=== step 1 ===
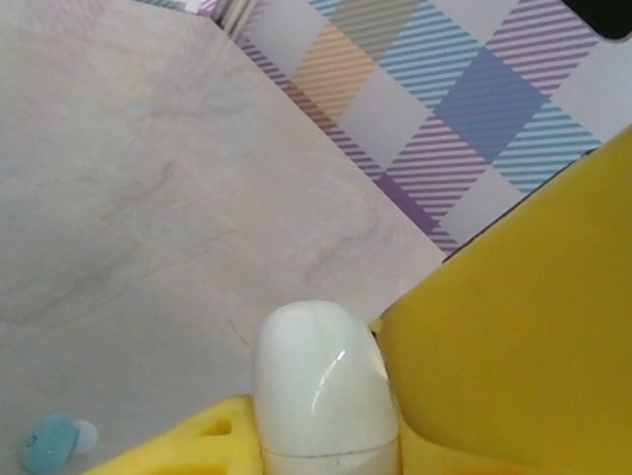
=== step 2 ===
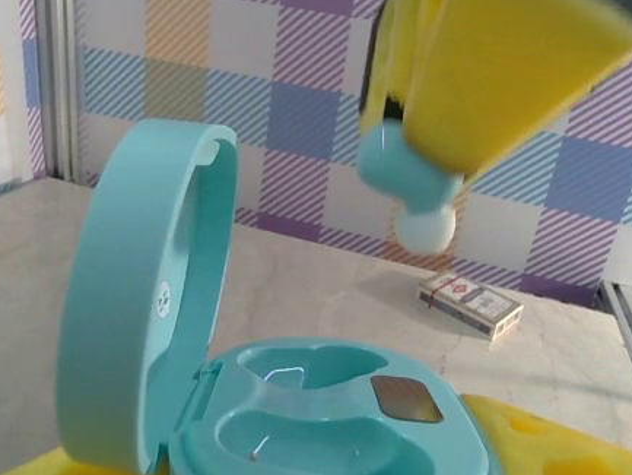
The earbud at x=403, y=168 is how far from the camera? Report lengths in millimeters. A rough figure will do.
around 104 millimetres
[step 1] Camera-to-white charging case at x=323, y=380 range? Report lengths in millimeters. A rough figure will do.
around 76 millimetres
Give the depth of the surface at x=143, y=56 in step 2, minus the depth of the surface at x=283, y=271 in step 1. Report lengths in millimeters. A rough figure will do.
356 millimetres
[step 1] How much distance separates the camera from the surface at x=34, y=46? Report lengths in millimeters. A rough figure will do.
around 417 millimetres
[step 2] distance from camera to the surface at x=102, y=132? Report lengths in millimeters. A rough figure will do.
around 800 millimetres
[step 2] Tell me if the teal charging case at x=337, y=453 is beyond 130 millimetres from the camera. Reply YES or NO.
NO
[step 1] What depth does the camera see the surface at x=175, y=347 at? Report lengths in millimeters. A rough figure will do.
around 288 millimetres
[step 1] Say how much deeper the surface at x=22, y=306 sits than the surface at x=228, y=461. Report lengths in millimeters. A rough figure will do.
around 185 millimetres
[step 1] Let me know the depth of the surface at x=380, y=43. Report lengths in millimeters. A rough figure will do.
around 654 millimetres
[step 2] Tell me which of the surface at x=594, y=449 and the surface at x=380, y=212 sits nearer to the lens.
the surface at x=594, y=449
